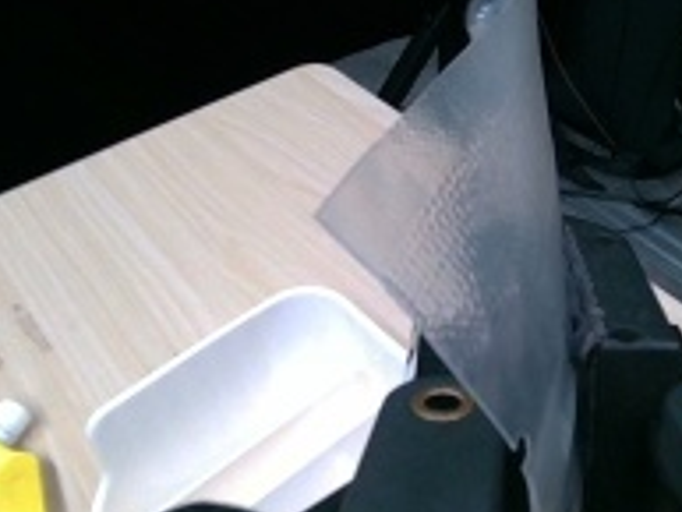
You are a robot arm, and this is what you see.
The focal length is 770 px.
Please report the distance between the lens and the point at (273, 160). Approximately 0.605 meters
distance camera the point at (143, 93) Approximately 1.253 meters
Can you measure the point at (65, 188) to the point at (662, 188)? Approximately 1.237 meters
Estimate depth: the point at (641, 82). Approximately 1.391 meters
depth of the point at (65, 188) Approximately 0.608 meters
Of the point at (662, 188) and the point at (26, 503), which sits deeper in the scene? The point at (662, 188)
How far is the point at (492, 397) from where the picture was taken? Approximately 0.072 meters
